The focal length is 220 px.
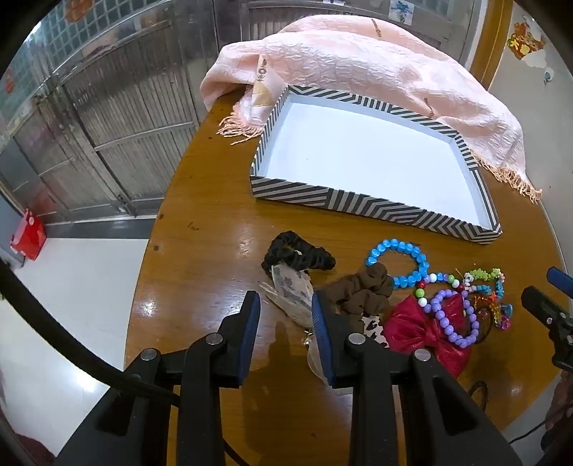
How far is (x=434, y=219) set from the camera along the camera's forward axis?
0.199m

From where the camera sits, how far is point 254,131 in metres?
0.297

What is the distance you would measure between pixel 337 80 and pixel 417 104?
0.166 metres

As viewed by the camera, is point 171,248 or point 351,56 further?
point 351,56

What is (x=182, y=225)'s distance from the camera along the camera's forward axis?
8.80 inches

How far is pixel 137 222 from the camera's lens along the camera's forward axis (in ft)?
3.878

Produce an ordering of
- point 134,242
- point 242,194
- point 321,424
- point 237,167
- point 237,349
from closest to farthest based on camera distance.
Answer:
point 237,349 → point 321,424 → point 242,194 → point 237,167 → point 134,242

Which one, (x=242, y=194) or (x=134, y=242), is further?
(x=134, y=242)

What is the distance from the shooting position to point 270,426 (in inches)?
5.30

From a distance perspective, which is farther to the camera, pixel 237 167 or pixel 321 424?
pixel 237 167

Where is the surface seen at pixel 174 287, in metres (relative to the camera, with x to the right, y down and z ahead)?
(-0.110, 0.045, 0.191)

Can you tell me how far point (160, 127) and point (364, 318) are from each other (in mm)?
932

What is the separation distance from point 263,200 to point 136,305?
179 mm

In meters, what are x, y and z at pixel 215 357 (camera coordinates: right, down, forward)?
(-0.026, 0.043, 0.070)

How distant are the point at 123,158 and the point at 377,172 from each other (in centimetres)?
110.9

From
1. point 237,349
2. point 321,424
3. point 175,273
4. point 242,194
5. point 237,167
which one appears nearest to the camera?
point 237,349

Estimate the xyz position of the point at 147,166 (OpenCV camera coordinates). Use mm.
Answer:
(-678, -359, 873)

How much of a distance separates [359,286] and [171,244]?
0.191 metres

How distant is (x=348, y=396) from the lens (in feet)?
0.482

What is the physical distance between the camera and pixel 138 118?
2.065 ft

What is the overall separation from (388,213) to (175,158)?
0.944 metres

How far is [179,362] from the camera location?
68mm

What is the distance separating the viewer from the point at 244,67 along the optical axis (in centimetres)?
26.7
